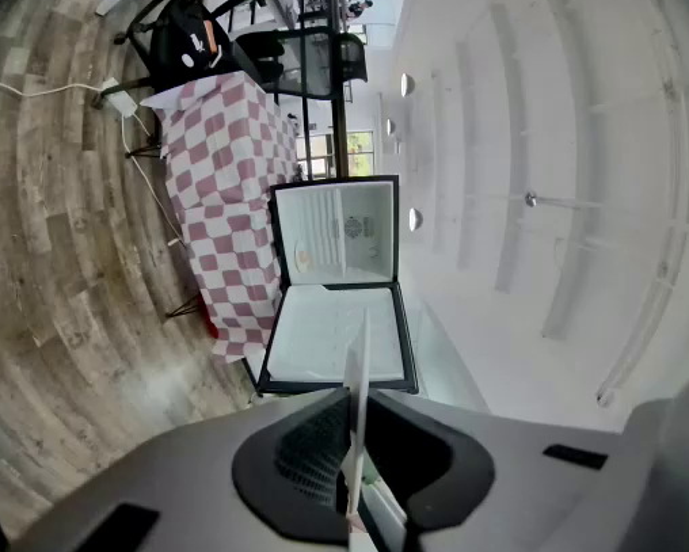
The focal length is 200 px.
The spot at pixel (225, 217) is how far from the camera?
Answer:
Its depth is about 62.7 centimeters.
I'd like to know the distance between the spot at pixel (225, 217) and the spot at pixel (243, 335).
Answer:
I get 48.2 centimeters.
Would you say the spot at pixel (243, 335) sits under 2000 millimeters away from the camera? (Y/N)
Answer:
Y
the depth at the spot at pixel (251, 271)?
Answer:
About 69.3 centimeters.
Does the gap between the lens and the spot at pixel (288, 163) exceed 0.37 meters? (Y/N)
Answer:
Y
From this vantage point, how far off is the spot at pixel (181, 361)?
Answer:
Approximately 95.4 centimeters.
